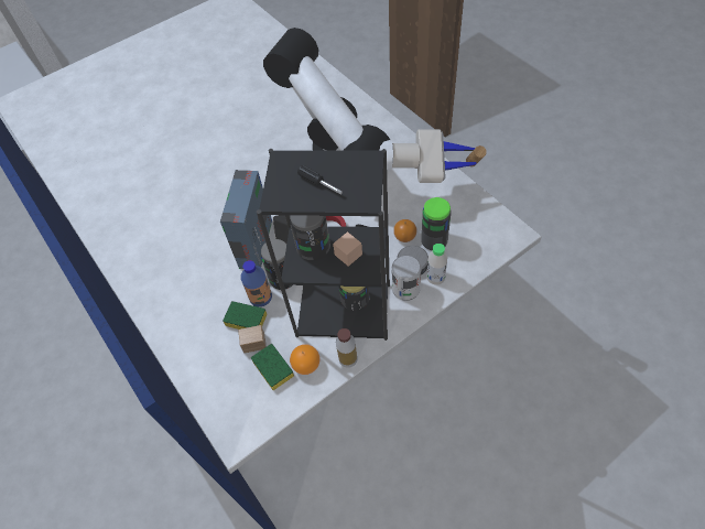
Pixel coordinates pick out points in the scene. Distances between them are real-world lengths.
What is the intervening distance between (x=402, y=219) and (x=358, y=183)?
0.533 metres

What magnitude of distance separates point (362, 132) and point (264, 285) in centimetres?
47.5

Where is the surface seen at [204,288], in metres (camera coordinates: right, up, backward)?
(-0.405, -0.065, -1.641)

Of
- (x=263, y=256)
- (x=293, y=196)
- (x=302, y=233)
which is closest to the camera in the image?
(x=293, y=196)

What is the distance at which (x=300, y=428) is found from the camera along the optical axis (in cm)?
228.2

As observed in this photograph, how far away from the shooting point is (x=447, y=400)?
2.304 m

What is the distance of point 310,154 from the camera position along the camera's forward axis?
1192 mm

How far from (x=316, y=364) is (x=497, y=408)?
1087mm

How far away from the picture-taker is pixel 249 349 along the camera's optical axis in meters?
1.513

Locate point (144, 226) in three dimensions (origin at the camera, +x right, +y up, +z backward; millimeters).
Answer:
(-613, 112, -1776)

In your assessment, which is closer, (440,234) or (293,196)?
(293,196)

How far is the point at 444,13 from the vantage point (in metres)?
2.550

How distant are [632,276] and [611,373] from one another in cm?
47.9

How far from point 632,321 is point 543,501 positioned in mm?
842

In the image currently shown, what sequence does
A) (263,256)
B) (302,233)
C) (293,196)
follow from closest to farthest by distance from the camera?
(293,196)
(302,233)
(263,256)

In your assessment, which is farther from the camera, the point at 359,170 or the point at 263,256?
the point at 263,256

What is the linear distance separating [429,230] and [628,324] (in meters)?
1.290

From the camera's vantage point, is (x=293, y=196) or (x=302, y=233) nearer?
(x=293, y=196)

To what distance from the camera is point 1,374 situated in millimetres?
2492

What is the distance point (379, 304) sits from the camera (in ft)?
5.136

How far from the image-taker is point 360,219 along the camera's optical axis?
1737 mm

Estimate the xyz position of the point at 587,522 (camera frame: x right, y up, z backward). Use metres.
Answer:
(0.798, -0.877, -2.033)

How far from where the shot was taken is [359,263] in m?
1.340
